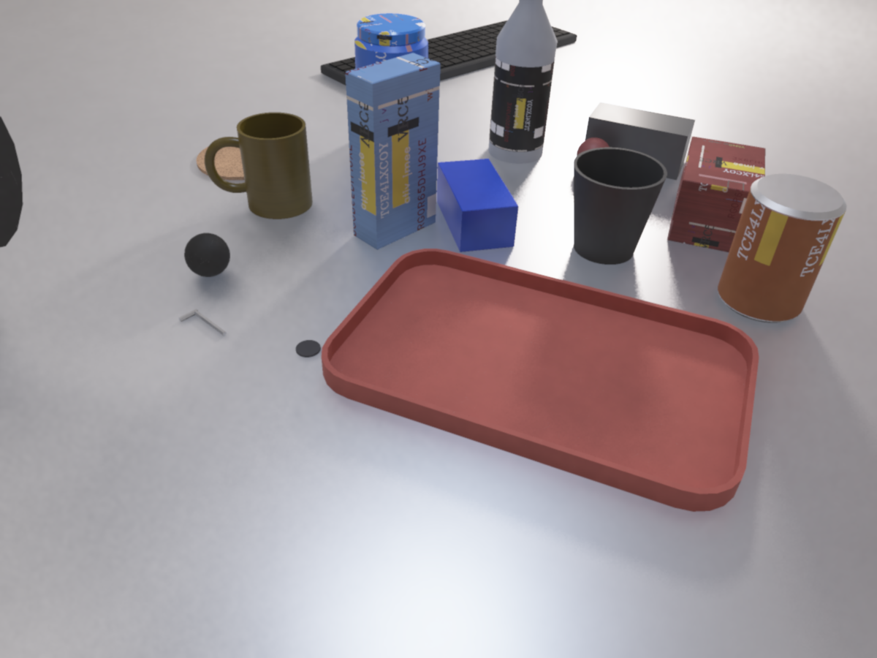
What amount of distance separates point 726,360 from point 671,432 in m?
0.105

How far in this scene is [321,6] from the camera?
1359 mm

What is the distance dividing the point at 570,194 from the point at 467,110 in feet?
0.838

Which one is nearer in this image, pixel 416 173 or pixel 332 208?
pixel 416 173

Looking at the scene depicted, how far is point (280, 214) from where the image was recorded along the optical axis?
74.1 cm

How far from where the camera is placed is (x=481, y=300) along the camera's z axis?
64.0cm

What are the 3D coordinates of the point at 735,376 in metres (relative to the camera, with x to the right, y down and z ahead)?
(0.236, 0.037, 0.571)

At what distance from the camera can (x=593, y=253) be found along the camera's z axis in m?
0.692

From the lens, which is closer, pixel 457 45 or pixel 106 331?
pixel 106 331

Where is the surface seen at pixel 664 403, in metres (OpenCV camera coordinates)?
(0.171, 0.057, 0.544)

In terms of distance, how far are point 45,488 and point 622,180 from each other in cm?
55.7

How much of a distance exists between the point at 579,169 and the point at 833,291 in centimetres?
26.2

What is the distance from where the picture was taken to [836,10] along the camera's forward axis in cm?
144.3

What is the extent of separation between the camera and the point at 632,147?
2.757 ft

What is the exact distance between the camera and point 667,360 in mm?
583

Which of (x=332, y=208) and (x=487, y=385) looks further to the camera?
(x=332, y=208)

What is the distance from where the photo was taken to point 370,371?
1.845 feet
